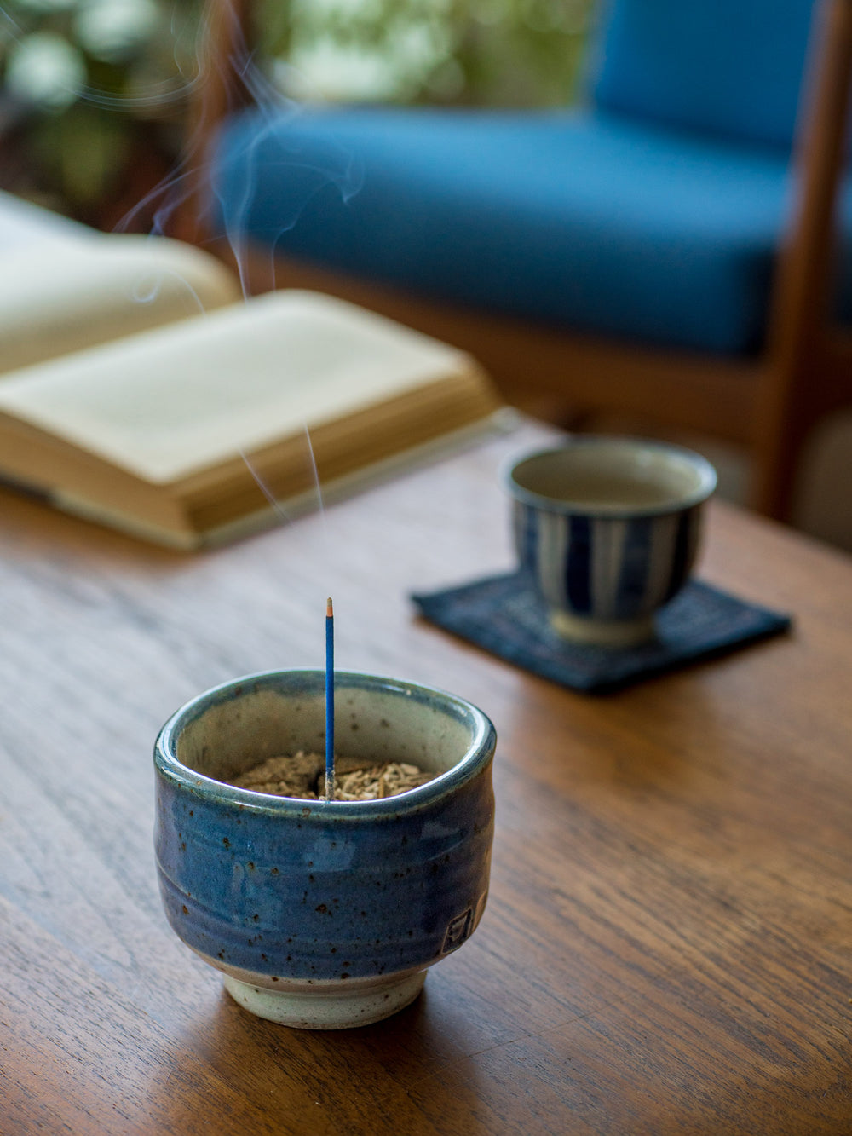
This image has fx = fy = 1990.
How wide is the blue and white striped teacup @ (608, 531) from the gripper's point of view? Answer: 8.1 cm
If you stretched a string from the bowl rim @ (310, 807) straight to the blue glazed ceramic bowl @ (322, 858), how long would it be? Answer: 1.4 cm
How wide must the gripper open to fit around the blue glazed ceramic bowl @ (322, 858)? Answer: 9.3 cm
